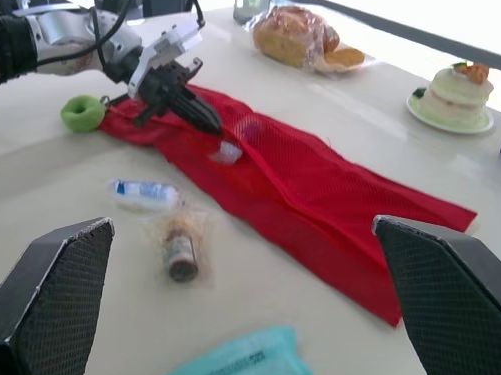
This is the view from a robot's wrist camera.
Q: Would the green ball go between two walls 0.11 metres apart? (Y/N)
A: Y
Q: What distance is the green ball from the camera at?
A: Approx. 0.538 metres
